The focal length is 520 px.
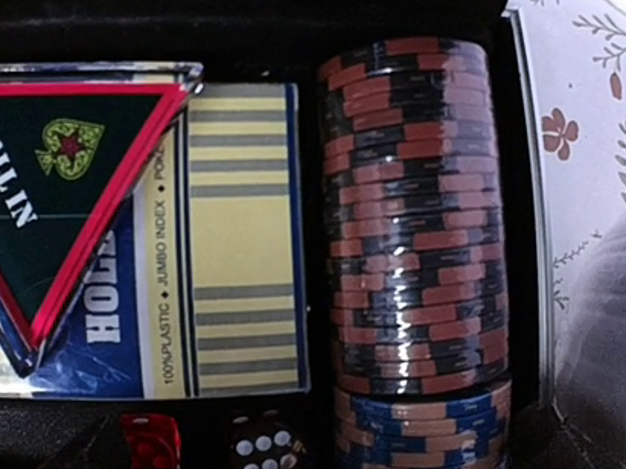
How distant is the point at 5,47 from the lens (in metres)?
0.085

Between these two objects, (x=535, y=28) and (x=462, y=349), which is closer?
(x=462, y=349)

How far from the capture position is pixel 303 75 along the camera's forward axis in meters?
0.107

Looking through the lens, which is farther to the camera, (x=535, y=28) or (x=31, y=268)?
(x=535, y=28)

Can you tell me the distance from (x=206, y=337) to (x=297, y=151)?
0.138ft

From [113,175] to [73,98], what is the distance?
0.018 m

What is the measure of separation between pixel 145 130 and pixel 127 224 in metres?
0.019

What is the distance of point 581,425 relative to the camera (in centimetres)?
9.5

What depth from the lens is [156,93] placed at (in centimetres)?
9.5

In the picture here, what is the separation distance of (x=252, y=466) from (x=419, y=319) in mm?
49

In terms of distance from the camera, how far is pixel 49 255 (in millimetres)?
91

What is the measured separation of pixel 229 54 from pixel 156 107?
0.72 inches

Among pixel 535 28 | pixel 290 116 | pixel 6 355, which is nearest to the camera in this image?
pixel 6 355

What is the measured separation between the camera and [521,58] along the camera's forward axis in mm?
111

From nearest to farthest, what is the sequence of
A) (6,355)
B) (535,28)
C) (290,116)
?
(6,355)
(290,116)
(535,28)

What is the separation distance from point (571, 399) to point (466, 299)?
3.9cm

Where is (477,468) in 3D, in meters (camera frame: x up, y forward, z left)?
(-0.047, 0.093, -0.032)

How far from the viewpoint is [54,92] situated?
0.298ft

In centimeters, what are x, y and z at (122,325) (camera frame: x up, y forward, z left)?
(-1.8, 9.8, 3.7)

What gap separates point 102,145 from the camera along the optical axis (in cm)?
9.3

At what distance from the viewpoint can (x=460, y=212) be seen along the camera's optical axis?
9.5cm

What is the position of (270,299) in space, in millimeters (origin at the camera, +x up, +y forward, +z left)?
(-13, 104, 9)

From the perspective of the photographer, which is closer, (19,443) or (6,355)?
(6,355)
